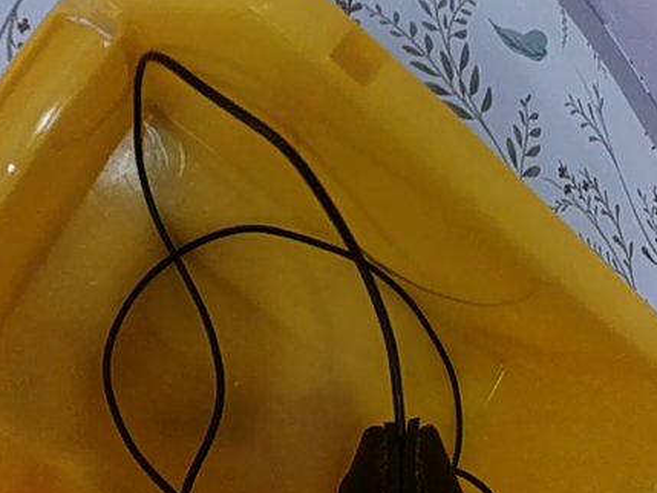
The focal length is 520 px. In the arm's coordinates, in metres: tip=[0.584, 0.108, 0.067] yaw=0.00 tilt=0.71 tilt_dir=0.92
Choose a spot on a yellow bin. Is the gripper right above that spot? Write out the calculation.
Yellow bin: pixel (591, 404)
Going straight down, the gripper lands at: (315, 381)
Error right in the picture ≈ 0.061 m
Error up in the picture ≈ -0.007 m
Picture right, in the arm's axes = (cos(yaw), sin(yaw)) = (cos(0.00), sin(0.00)) = (1.000, 0.000)
Picture up, in the arm's axes = (-sin(yaw), cos(yaw)) = (0.000, 1.000)
Move = error right × picture right + error up × picture up = 0.061 × (1.000, 0.000) + (-0.007) × (0.000, 1.000) = (0.061, -0.007) m
Goal = tip + move = (0.584, 0.108) + (0.061, -0.007) = (0.645, 0.101) m
Distance to move = √(0.061² + (-0.007)²) = 0.061 m
Lined up (within 0.02 m)? 0.061 ≥ 0.02, so no
